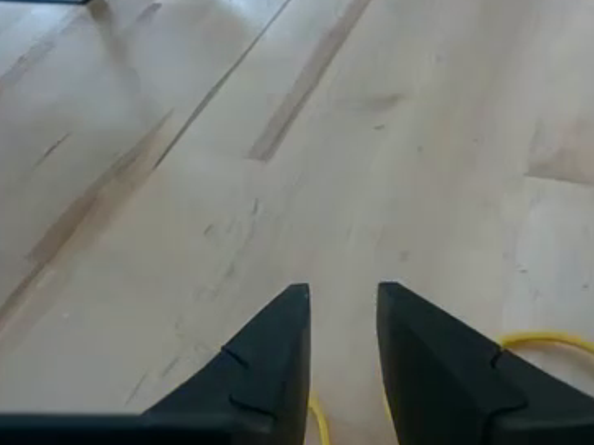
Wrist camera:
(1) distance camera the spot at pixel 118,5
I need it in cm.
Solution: 31.5
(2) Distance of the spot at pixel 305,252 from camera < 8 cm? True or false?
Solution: False.
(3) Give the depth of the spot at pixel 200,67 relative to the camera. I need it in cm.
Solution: 24.7
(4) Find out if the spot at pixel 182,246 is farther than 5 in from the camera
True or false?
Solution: True.
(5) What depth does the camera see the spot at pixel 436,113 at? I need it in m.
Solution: 0.193
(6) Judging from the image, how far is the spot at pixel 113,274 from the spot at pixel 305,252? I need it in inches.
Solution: 2.5
